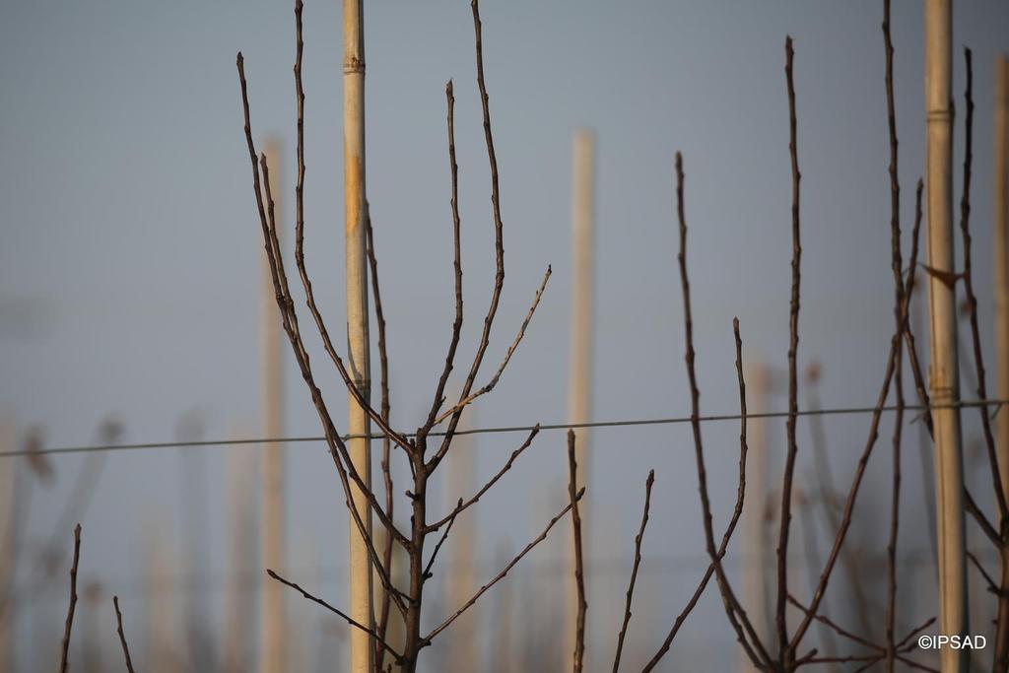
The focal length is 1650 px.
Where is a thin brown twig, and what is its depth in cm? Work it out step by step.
Pixel: (876, 422)
Endpoints: (795, 643), (920, 183)
Apparent size = √((920 - 795)² + (643 - 183)²) = 477 px
True size ≈ 40.7 cm
Distance = focal length · true size / apparent size = 1650 · 40.7 / 477 = 140.8 cm
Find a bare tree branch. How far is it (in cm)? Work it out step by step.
Pixel: (790, 374)
Endpoints: (785, 667), (790, 36)
Apparent size = √((790 - 785)² + (667 - 36)²) = 631 px
True size ≈ 53.1 cm
Distance = focal length · true size / apparent size = 1650 · 53.1 / 631 = 138.9 cm
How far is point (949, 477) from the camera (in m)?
1.58
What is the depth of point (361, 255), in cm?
152.8
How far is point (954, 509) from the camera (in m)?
1.58
